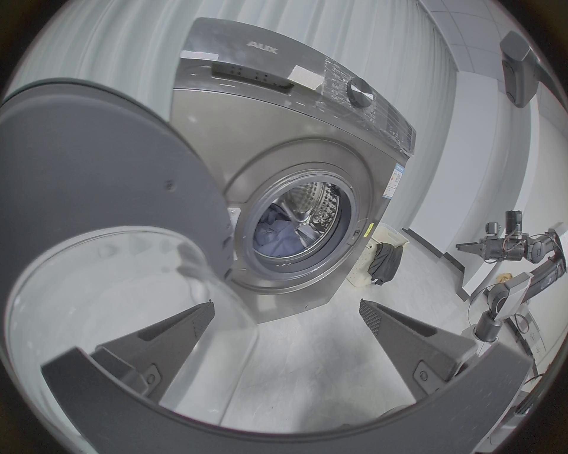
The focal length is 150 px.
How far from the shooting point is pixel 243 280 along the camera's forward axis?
1.297 feet

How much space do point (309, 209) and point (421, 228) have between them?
218.9 centimetres

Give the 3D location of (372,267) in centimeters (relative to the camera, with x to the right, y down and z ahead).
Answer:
(47.3, 21.7, 73.0)

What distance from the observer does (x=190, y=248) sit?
0.487 feet

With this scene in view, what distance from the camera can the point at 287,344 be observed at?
1.745ft

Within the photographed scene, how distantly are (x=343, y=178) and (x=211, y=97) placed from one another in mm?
297

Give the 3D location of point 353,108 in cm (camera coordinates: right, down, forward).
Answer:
(12.7, -21.6, 22.3)

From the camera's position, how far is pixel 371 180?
1.179ft

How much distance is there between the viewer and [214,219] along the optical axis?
18.3cm

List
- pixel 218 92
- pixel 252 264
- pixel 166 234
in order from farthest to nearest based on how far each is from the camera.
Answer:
pixel 252 264, pixel 218 92, pixel 166 234

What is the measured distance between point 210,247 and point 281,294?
37.1cm

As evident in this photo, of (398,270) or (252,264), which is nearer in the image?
(252,264)

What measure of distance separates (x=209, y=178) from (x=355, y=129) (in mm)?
282

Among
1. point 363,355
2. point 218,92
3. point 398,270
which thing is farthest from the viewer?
point 398,270

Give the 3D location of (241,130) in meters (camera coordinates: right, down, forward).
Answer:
(-0.061, -0.143, 0.200)

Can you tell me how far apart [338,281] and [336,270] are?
108mm

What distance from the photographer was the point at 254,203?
11.21 inches

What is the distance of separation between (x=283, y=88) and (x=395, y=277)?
1.42 metres

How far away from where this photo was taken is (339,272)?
1.844 feet

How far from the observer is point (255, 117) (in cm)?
19.4

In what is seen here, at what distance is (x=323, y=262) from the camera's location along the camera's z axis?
18.92 inches

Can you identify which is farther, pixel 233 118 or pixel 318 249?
pixel 318 249
